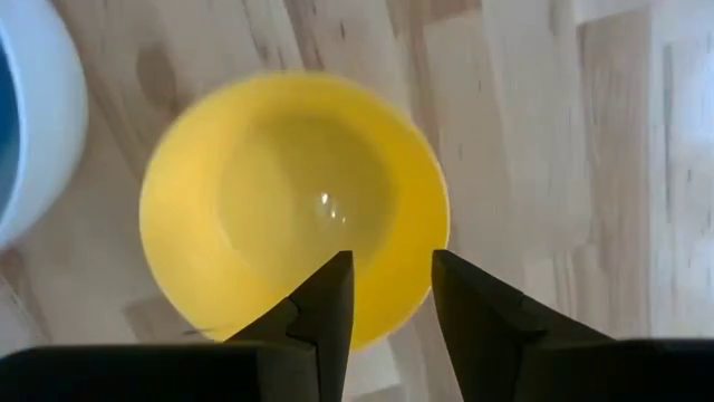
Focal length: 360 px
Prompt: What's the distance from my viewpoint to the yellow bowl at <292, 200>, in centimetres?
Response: 18.4 centimetres

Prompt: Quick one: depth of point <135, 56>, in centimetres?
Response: 16.4 centimetres

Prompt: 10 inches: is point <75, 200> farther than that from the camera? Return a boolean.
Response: False

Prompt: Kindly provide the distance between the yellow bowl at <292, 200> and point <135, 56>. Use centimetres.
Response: 9.7 centimetres

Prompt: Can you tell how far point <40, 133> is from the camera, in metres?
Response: 0.131 metres

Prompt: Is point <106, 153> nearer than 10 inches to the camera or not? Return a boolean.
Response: True

